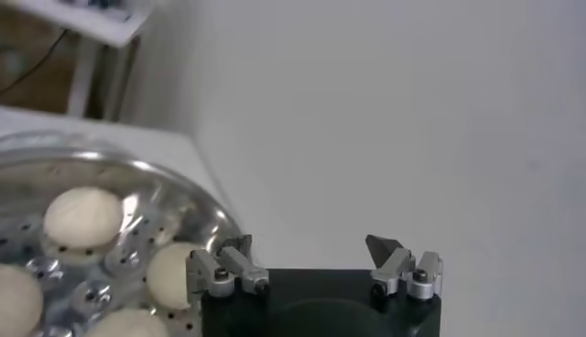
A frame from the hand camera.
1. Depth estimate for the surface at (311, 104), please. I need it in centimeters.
60.8 cm
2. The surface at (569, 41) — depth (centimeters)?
33.5 cm
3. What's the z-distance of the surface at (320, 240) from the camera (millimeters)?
562 mm
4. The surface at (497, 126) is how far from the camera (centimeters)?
37.2 cm
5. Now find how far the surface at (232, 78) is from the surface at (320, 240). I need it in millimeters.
534 mm
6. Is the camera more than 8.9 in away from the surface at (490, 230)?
yes
